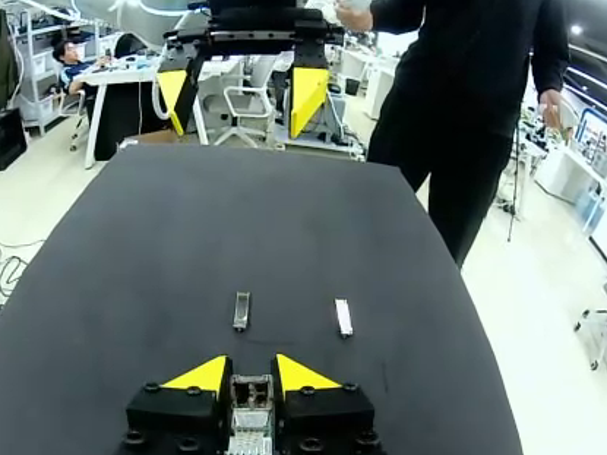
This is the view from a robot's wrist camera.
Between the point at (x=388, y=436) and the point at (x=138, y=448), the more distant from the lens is the point at (x=388, y=436).
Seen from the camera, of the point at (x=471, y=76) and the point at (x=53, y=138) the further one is the point at (x=53, y=138).
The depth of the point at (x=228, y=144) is 244 cm.
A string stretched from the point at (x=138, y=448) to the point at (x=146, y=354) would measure 27 cm.
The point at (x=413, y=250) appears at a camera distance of 49 cm.
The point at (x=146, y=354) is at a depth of 28 cm.
